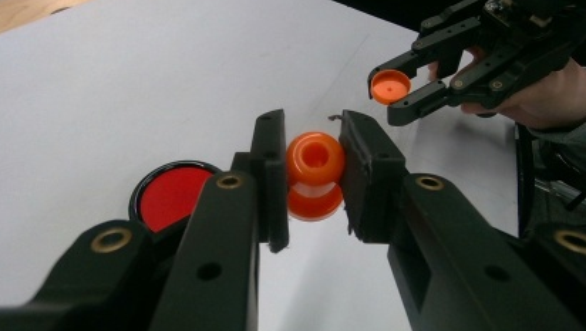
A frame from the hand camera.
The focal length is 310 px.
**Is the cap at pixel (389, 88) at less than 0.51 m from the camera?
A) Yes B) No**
A

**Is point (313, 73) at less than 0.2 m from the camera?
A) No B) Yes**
A

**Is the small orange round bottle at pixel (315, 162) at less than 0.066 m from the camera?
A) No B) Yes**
A

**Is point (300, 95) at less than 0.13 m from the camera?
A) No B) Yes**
A

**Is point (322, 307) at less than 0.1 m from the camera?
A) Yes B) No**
B

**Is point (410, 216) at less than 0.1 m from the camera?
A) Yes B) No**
A

